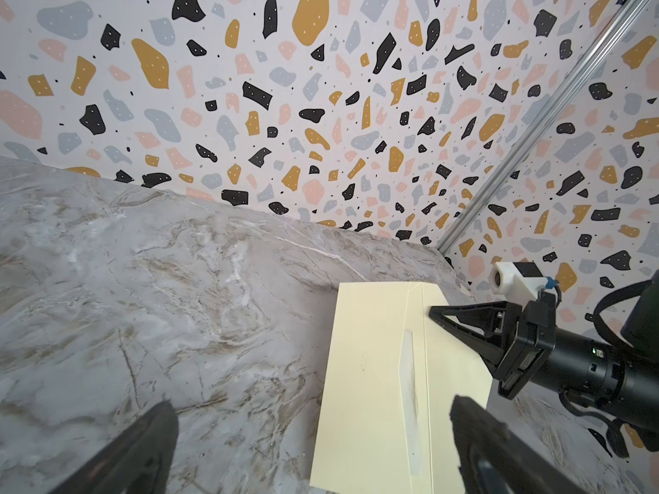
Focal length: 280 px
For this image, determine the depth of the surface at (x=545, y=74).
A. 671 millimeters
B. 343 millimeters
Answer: A. 671 millimeters
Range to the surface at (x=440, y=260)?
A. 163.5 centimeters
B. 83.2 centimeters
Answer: B. 83.2 centimeters
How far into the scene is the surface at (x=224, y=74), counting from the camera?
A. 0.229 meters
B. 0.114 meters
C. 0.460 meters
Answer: C. 0.460 meters
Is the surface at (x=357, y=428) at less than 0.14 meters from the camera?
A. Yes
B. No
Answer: B. No
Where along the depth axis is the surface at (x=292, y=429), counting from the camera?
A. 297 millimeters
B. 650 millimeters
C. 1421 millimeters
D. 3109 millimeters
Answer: A. 297 millimeters
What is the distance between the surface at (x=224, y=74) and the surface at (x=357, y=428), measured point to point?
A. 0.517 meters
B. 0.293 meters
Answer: A. 0.517 meters
